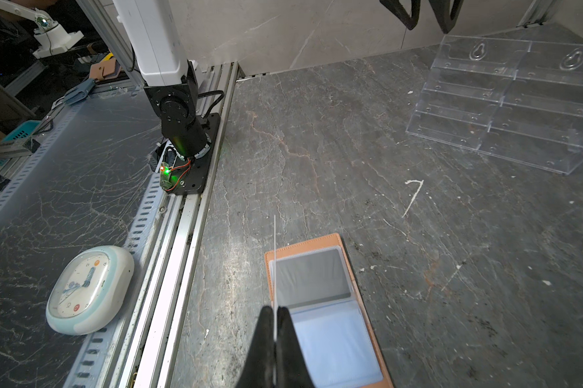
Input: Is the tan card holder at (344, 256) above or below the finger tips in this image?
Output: above
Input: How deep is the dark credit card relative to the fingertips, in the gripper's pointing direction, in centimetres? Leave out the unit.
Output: 13.3
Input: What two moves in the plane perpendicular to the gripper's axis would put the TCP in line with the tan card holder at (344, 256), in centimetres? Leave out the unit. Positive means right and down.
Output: [8.8, 10.6]
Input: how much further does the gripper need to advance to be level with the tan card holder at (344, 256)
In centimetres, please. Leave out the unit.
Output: 14.8
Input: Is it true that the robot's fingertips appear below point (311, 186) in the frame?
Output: yes
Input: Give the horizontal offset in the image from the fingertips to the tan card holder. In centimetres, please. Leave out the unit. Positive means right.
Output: 8.8
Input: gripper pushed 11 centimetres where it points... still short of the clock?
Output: yes
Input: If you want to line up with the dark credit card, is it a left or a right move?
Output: right
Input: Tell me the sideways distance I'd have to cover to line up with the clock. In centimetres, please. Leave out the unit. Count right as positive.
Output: -23.5
